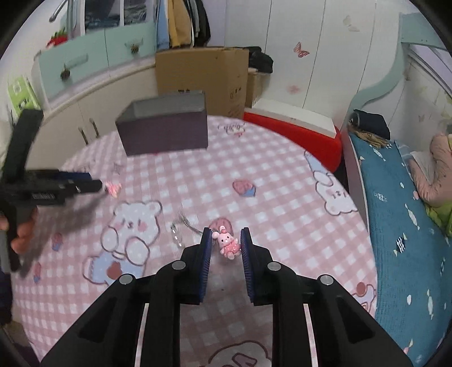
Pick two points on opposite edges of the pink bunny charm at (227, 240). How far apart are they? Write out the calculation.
Physical size ≈ 1.4 cm
Edges: (220, 249), (232, 236)
Apparent size = √((232 - 220)² + (249 - 236)²) = 18 px
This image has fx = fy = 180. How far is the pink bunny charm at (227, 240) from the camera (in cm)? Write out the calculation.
Distance = focal length · physical size / apparent size = 180 · 1.4 / 18 = 14.0 cm
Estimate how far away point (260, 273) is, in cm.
7.3
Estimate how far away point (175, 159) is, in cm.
25.6
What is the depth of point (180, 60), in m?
0.68
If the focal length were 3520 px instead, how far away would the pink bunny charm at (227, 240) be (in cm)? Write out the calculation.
Distance = focal length · physical size / apparent size = 3520 · 1.4 / 18 = 273.8 cm
